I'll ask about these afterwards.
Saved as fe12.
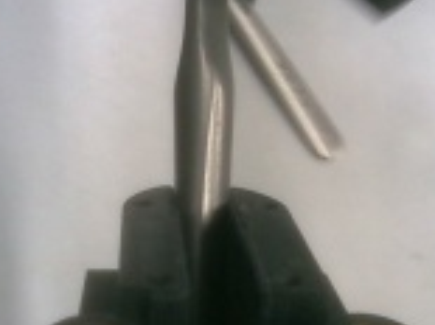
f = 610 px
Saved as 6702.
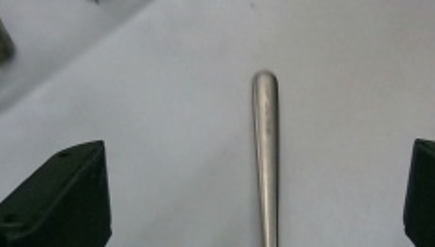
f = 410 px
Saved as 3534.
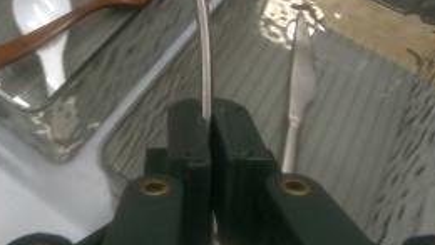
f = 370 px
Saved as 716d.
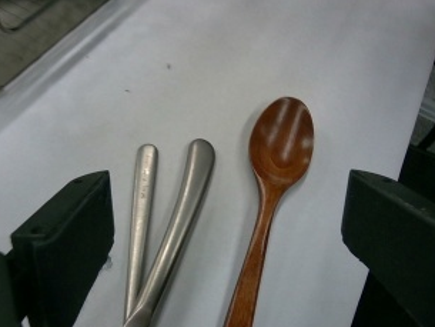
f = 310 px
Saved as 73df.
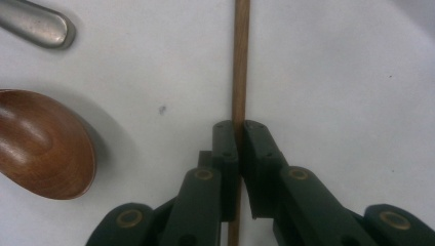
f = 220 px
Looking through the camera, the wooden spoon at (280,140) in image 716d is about 198 millimetres away.
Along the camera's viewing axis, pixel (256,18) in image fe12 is 217 millimetres out.
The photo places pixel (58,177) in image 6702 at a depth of 81 millimetres.
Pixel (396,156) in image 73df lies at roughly 108 millimetres from the camera.
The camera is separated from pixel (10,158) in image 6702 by 186 millimetres.
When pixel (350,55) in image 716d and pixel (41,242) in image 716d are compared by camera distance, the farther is pixel (350,55) in image 716d.
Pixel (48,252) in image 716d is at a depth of 61 millimetres.
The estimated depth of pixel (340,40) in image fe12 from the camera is 237 millimetres.
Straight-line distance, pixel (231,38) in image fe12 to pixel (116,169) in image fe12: 67 millimetres.
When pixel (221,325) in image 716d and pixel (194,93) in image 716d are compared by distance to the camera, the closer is pixel (221,325) in image 716d.
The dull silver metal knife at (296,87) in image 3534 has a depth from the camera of 294 millimetres.
